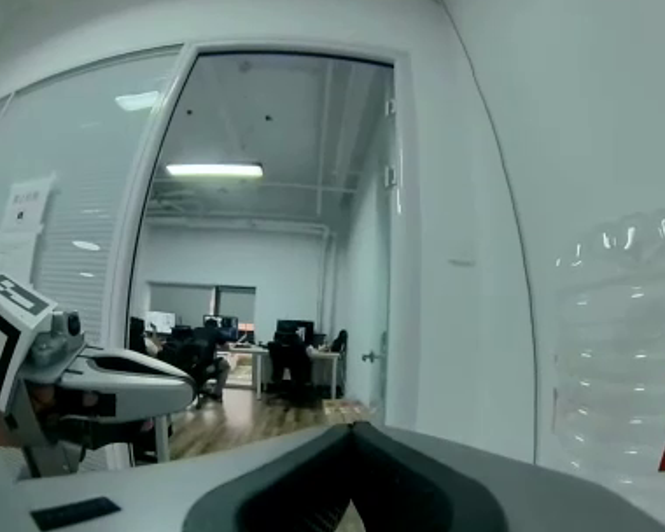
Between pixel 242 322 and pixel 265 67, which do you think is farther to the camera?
pixel 242 322

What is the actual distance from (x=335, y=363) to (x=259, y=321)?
148.3cm

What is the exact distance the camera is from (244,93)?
270.4cm

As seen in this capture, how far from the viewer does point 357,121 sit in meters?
2.720

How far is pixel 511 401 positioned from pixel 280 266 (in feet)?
13.872

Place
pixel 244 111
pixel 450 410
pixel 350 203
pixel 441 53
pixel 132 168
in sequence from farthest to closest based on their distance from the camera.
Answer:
pixel 350 203
pixel 244 111
pixel 441 53
pixel 132 168
pixel 450 410

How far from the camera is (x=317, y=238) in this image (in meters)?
4.656

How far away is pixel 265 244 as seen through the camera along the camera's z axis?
460.5 centimetres

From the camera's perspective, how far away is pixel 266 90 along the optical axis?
8.698ft

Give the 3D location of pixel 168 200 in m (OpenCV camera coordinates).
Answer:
(-2.893, -1.201, 4.308)

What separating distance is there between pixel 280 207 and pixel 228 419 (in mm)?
3425

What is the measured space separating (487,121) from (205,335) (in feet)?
12.201

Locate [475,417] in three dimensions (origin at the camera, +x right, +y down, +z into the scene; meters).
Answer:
(0.456, 0.480, 0.694)

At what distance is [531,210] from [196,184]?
4697 mm

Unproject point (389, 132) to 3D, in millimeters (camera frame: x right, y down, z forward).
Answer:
(224, -550, 1016)

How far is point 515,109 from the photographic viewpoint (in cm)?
63.6

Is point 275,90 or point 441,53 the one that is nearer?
point 441,53

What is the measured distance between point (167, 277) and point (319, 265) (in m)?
2.792

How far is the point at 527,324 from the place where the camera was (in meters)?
0.556

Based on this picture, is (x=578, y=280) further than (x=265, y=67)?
No

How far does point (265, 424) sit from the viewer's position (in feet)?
8.889

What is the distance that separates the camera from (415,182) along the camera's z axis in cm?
87.1

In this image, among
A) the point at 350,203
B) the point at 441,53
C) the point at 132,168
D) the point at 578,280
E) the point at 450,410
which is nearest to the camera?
the point at 578,280
